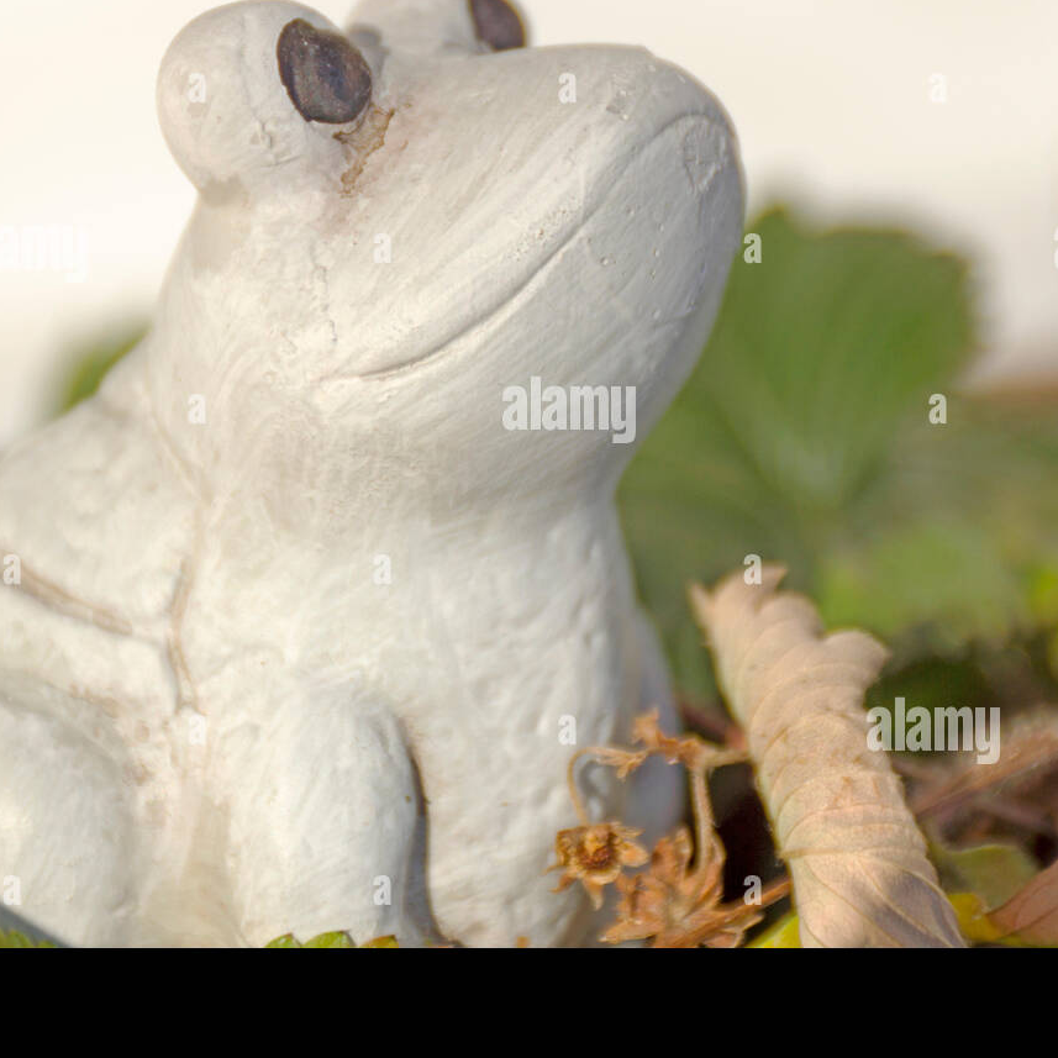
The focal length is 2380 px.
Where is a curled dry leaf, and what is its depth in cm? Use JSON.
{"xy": [824, 769], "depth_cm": 26.1}
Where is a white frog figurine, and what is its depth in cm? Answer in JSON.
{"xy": [312, 519], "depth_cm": 27.7}
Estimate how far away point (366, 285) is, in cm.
26.7
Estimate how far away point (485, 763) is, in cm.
28.3
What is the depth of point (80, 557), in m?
0.288
